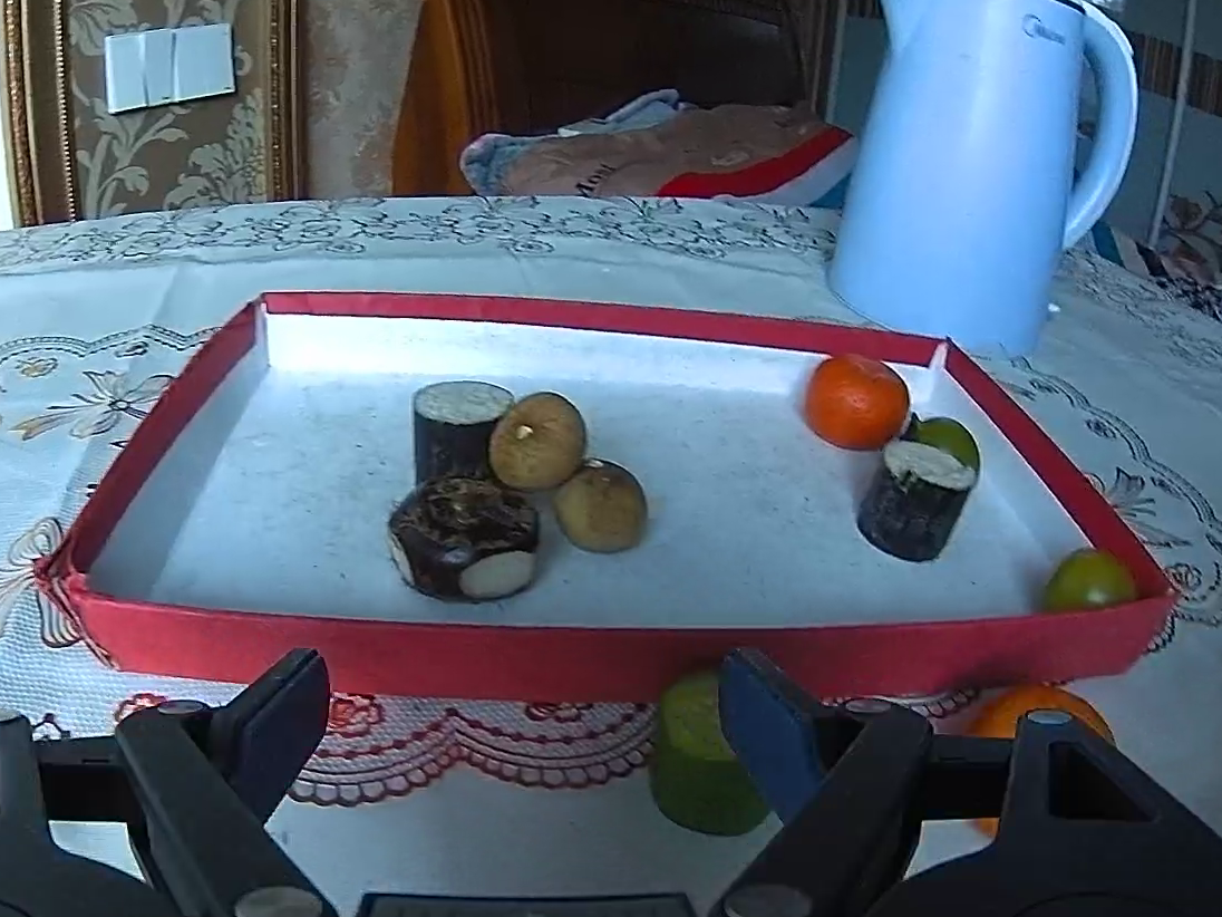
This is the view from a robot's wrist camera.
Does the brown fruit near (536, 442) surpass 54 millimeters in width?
No
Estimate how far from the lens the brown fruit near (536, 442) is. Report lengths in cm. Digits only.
24.4
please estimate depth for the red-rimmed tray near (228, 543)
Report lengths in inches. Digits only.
9.9
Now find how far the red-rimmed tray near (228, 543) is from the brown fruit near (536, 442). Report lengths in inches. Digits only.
4.0
